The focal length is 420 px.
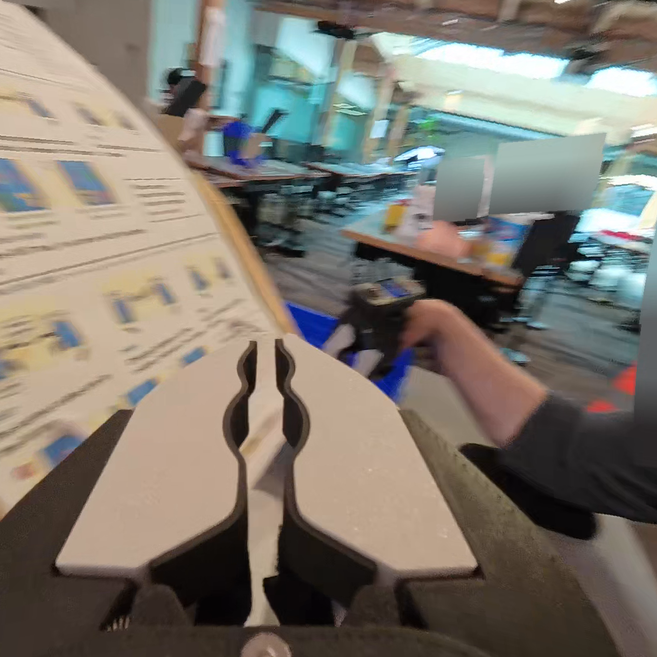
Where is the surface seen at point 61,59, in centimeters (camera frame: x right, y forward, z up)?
(-21.6, 33.3, 21.5)

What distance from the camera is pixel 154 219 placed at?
0.307m

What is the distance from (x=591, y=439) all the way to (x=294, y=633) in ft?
1.853

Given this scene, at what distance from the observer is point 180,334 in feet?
0.920

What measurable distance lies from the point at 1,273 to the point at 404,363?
0.618 metres

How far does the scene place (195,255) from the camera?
334mm

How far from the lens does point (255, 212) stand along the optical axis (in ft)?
14.690

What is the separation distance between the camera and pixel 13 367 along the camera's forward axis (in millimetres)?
170

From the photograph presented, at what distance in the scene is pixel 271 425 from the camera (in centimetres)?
32.0

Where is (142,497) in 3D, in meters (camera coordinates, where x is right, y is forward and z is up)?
(-0.033, 0.066, -0.030)

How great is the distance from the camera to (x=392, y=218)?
241.3cm

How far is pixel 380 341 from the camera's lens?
560mm

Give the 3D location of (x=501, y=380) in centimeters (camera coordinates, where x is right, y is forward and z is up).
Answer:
(21.4, 56.9, -7.1)

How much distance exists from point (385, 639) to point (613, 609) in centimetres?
58.4

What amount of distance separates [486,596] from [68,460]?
2.94 inches

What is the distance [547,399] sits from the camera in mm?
564
